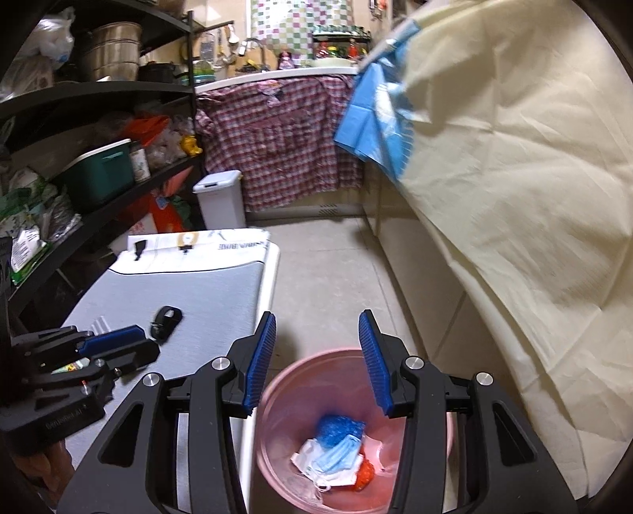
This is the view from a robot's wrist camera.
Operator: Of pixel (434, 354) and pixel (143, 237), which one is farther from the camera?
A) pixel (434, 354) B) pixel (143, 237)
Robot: B
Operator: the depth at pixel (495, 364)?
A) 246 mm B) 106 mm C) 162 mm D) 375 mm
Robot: A
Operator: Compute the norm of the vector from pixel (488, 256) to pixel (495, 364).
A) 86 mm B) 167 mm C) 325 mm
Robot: B
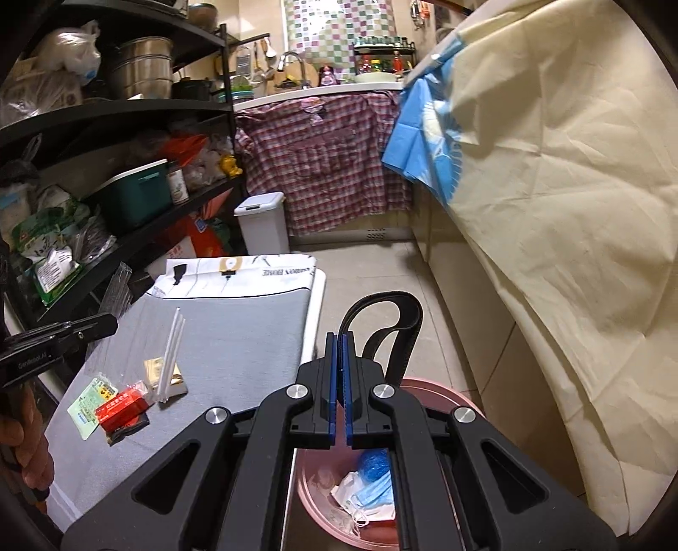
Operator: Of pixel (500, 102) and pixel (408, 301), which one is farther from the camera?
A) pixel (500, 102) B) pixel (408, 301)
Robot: A
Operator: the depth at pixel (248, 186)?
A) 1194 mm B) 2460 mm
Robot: A
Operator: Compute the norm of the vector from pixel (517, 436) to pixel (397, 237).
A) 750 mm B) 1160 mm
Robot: B
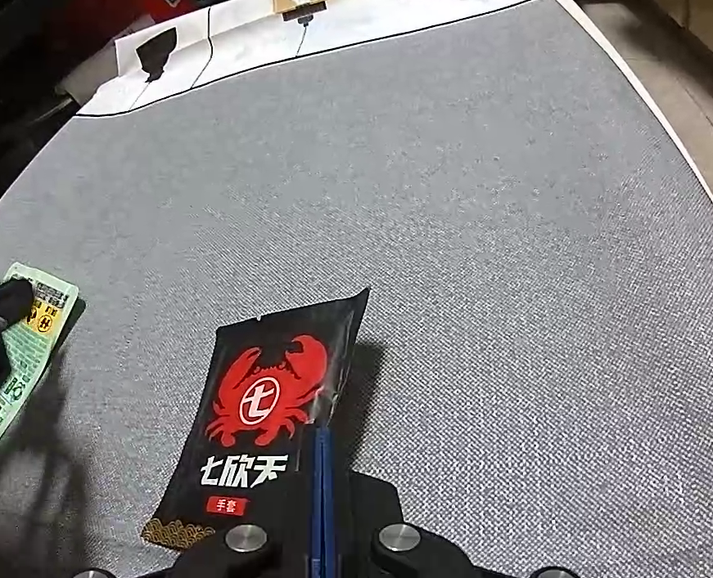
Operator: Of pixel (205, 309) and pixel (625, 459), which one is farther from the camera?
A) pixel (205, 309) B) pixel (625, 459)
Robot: A
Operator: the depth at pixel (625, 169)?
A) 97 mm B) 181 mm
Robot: B
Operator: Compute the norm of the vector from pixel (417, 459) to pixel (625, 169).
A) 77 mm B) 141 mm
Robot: B
